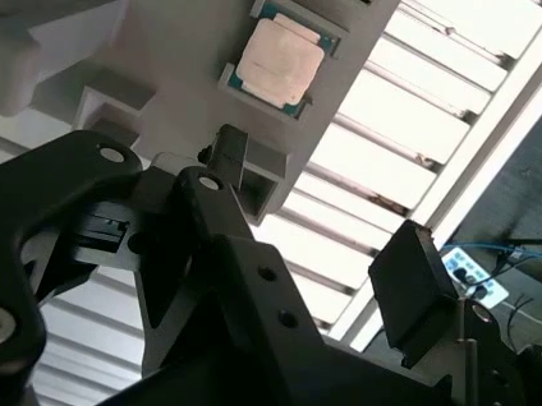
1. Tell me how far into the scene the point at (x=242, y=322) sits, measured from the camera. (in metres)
0.076 metres
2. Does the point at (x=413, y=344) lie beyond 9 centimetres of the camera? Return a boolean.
true
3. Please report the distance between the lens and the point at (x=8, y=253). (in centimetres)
7.1 centimetres
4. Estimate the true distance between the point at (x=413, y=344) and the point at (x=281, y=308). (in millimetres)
57 millimetres
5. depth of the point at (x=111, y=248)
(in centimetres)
10.4 centimetres
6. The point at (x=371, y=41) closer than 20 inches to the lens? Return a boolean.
true
